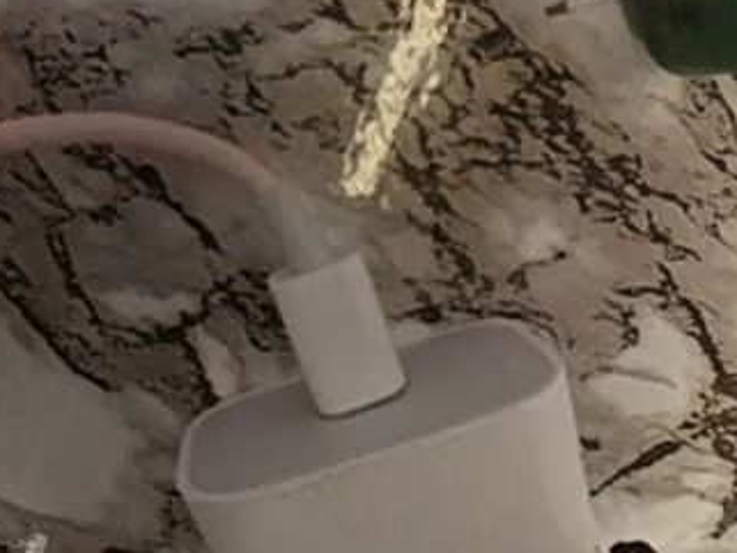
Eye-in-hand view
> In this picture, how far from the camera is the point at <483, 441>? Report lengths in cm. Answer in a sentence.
From where the picture was taken, the point at <483, 441> is about 7.7 centimetres away.
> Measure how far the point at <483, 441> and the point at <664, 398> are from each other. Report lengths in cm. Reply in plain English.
Straight-line distance, the point at <483, 441> to the point at <664, 398>: 4.4 centimetres.
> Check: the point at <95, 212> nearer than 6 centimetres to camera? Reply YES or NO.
NO
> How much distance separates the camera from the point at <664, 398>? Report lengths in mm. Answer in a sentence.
In camera coordinates, the point at <664, 398> has a depth of 107 millimetres.
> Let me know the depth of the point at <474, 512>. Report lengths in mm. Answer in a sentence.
The point at <474, 512> is at a depth of 78 millimetres.
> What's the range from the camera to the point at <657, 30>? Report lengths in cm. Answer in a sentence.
The estimated depth of the point at <657, 30> from the camera is 8.8 centimetres.
